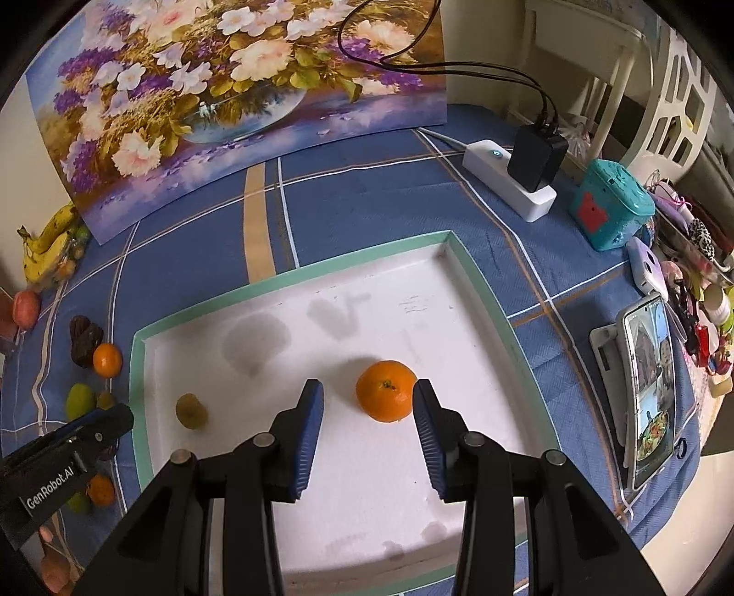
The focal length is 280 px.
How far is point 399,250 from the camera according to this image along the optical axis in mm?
215

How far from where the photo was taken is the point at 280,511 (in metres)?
0.15

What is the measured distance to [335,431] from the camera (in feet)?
0.58

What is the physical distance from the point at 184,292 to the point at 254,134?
0.22 meters

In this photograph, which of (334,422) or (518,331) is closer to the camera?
(334,422)

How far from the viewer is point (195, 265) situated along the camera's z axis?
0.804ft

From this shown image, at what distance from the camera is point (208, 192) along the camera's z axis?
303 millimetres

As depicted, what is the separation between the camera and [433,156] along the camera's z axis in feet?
0.99

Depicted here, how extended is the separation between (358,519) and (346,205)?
0.27 metres

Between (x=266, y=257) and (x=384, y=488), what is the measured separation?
0.21m

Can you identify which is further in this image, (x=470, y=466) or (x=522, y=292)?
(x=522, y=292)

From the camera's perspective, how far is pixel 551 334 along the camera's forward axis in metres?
0.20

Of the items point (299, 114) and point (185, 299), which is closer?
point (185, 299)

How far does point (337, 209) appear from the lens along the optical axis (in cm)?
26.1

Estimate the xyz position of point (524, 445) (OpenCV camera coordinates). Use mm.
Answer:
(113, 93, 161)

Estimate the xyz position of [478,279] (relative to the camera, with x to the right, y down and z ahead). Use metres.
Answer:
(0.083, -0.026, 0.194)

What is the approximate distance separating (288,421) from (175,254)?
0.891 ft

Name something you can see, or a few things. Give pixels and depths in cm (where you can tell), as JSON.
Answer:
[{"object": "stand", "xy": [609, 376]}, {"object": "orange", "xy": [386, 397], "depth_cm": 15.6}, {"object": "small yellow-brown fruit", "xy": [192, 411], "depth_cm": 16.8}, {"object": "flower painting", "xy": [238, 92], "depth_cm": 23.4}, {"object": "teal box", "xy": [610, 202]}, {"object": "plug", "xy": [537, 158], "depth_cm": 19.8}]
